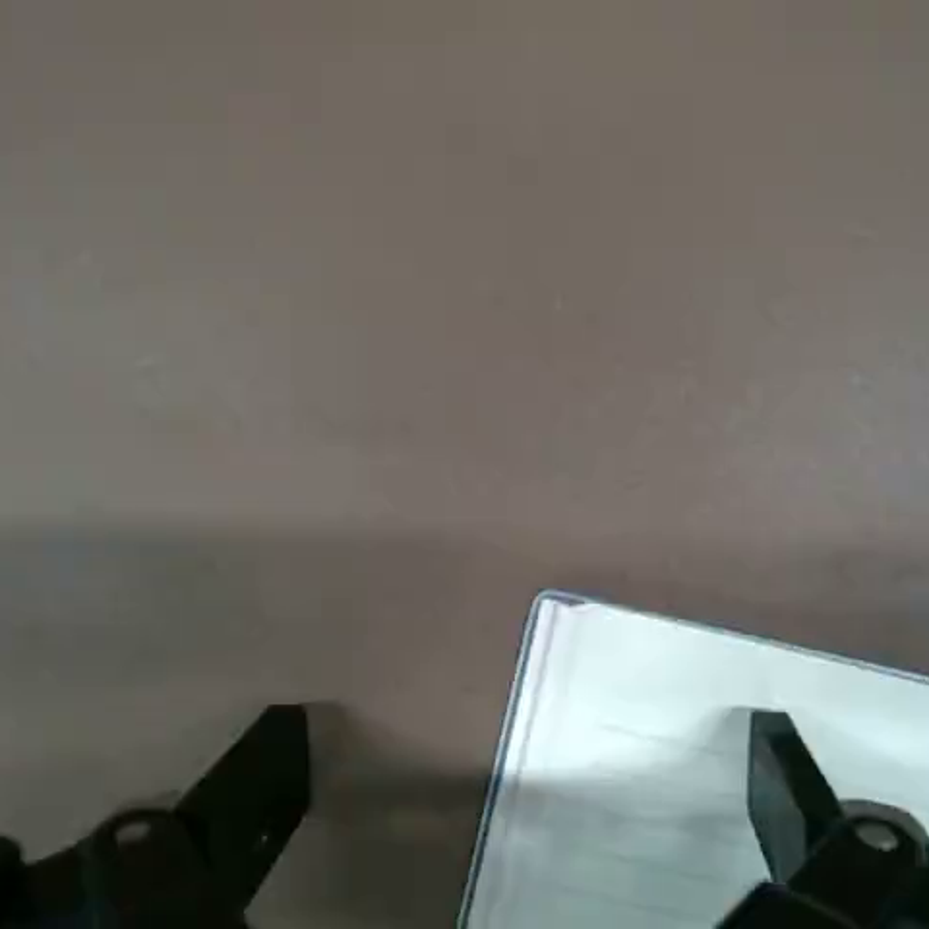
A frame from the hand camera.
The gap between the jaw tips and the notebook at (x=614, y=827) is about 1 in.
